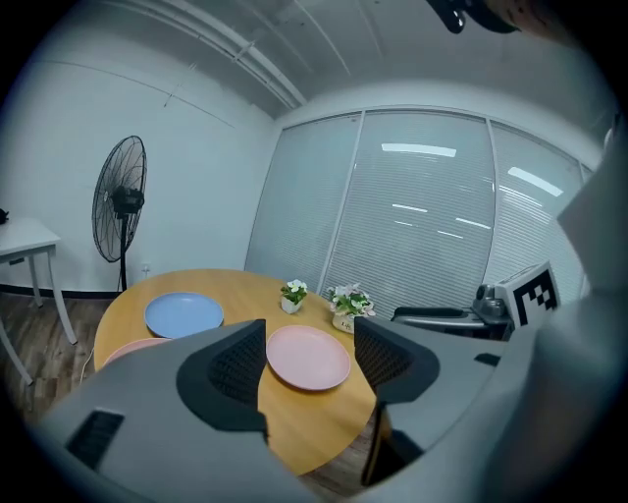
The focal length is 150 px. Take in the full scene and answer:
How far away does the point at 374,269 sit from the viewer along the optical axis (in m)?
0.98

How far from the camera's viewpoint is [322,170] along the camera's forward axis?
50.55 inches

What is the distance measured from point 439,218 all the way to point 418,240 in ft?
0.66

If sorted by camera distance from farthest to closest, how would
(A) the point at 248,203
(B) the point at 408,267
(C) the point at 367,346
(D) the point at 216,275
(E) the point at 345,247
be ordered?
(A) the point at 248,203 > (E) the point at 345,247 > (B) the point at 408,267 > (D) the point at 216,275 > (C) the point at 367,346

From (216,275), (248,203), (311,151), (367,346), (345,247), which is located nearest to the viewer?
(367,346)

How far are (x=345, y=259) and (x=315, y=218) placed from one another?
0.45 metres

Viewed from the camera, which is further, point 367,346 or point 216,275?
point 216,275

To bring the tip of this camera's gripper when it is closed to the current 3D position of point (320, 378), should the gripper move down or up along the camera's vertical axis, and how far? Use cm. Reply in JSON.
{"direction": "down", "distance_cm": 28.3}

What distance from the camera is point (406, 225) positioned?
2.907ft

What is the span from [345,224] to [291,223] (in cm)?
55.3

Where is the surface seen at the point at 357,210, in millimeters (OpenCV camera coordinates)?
(344, -292, 1081)

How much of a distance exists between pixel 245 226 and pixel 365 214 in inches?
54.76

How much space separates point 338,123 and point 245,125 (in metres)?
1.12

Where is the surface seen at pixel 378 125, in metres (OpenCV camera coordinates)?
(0.578, -1.089, 1.013)

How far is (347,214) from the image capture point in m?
1.12

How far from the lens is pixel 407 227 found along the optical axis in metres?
0.88

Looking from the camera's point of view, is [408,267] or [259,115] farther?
[259,115]

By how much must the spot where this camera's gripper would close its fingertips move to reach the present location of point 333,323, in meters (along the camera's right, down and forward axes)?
(0.082, 0.275, 0.496)

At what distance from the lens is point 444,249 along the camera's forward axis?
74.7 cm

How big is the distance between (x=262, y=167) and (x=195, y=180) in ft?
2.66

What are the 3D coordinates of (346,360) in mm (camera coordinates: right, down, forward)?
(103, 334, 378)

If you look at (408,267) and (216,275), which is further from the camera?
(408,267)

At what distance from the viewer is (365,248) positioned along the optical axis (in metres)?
1.03

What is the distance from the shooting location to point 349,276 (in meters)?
1.07

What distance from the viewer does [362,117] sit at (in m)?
1.08

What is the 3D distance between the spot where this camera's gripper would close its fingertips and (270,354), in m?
0.35

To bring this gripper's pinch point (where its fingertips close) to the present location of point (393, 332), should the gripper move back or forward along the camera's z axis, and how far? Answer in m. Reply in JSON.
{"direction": "back", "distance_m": 0.052}
